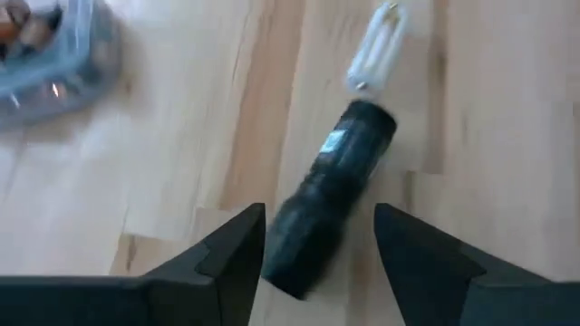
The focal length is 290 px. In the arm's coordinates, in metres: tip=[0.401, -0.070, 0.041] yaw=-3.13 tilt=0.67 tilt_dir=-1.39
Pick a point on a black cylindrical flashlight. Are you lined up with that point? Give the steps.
Black cylindrical flashlight: pixel (336, 192)
Going straight down, the gripper lands at: (320, 220)
Gap right in the picture ≈ 0.007 m
Gap up in the picture ≈ 0.012 m
Picture right, in the arm's axes = (cos(yaw), sin(yaw)) = (cos(-3.13), sin(-3.13)) = (-1.000, -0.012)
Picture up, in the arm's axes = (-sin(yaw), cos(yaw)) = (0.012, -1.000)
Move = gap right × picture right + gap up × picture up = 0.007 × (-1.000, -0.012) + 0.012 × (0.012, -1.000) = (-0.007, -0.012) m
New position = tip + move = (0.401, -0.070) + (-0.007, -0.012) = (0.394, -0.082) m
Distance to move = √((-0.007)² + (-0.012)²) = 0.014 m
Lined up (within 0.02 m)? 0.014 < 0.02, so yes
